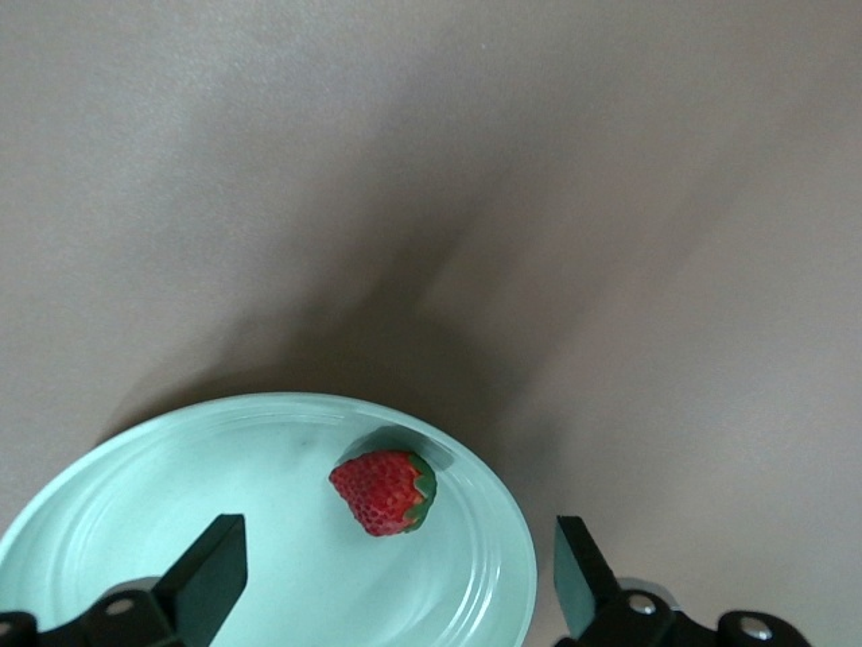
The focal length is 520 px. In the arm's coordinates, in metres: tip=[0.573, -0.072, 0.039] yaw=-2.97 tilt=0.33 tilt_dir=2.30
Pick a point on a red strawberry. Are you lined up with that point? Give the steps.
Red strawberry: pixel (387, 485)
Going straight down, the gripper lands at: (396, 492)
Error right in the image ~ -0.003 m
Error up in the image ~ 0.001 m
Image right, in the arm's axes = (cos(yaw), sin(yaw)) = (cos(-2.97), sin(-2.97)) = (-0.985, -0.171)
Image up, in the arm's axes = (-sin(yaw), cos(yaw)) = (0.171, -0.985)
Move = error right * image right + error up * image up = -0.003 * (-0.985, -0.171) + 0.001 * (0.171, -0.985) = (0.003, 0.000) m
Target = tip + move = (0.573, -0.072) + (0.003, 0.000) = (0.576, -0.072) m
Distance to move = sqrt(0.003**2 + 0.000**2) = 0.003 m
Lined up (within 0.02 m)? 0.003 < 0.02, so yes
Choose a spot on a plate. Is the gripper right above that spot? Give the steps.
Plate: pixel (112, 522)
Going straight down, the gripper lands at: (396, 492)
Error right in the image ~ -0.102 m
Error up in the image ~ -0.015 m
Image right, in the arm's axes = (cos(yaw), sin(yaw)) = (cos(-2.97), sin(-2.97)) = (-0.985, -0.171)
Image up, in the arm's axes = (-sin(yaw), cos(yaw)) = (0.171, -0.985)
Move = error right * image right + error up * image up = -0.102 * (-0.985, -0.171) + (-0.015) * (0.171, -0.985) = (0.098, 0.032) m
Target = tip + move = (0.573, -0.072) + (0.098, 0.032) = (0.671, -0.040) m
Distance to move = sqrt(0.098**2 + 0.032**2) = 0.103 m
Lined up (within 0.02 m)? 0.103 >= 0.02, so no
